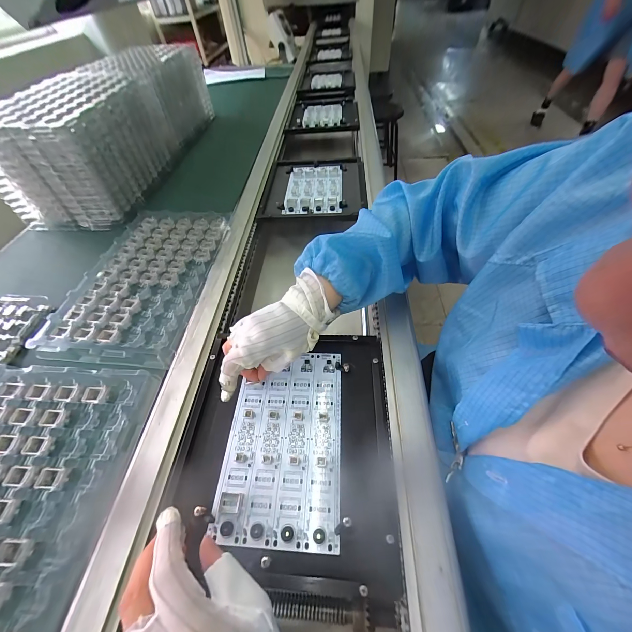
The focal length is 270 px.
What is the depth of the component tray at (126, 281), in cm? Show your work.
Edges: (220, 214), (88, 363)
True size ≈ 33.7 cm
Size in pixels = √((220 − 88)² + (363 − 214)²) = 199 px
Distance from the camera = focal length × true size / size in pixels = 270 × 33.7 / 199 = 45.7 cm
